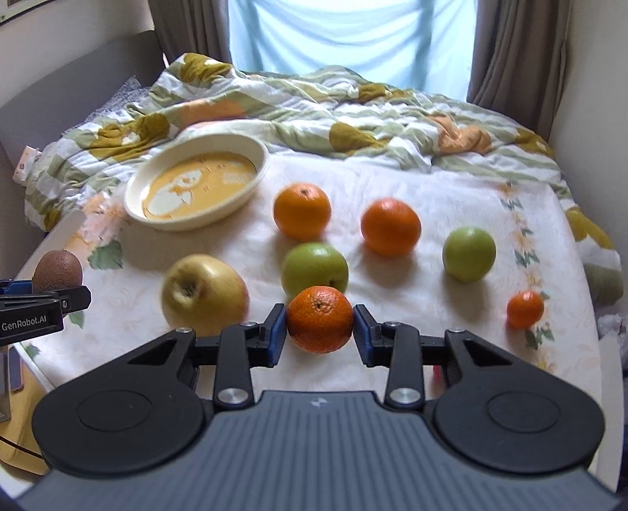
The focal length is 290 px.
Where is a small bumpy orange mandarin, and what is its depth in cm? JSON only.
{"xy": [319, 316], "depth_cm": 12.4}
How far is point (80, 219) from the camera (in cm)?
30.5
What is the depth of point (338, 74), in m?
1.12
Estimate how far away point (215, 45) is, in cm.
123.3
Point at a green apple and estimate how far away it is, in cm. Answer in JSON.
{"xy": [470, 252], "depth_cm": 23.1}
